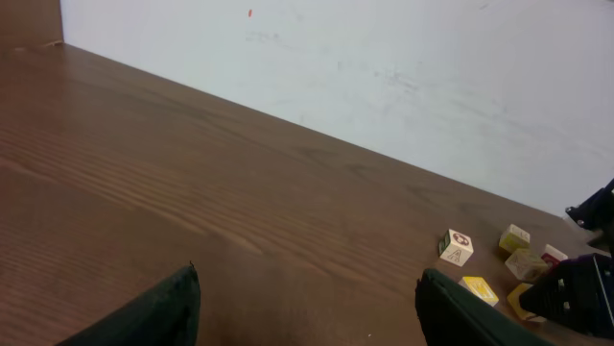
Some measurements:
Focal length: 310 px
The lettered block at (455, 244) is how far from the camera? 38.5 cm
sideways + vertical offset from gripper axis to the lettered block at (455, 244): 18.1 cm to the right / 17.6 cm down
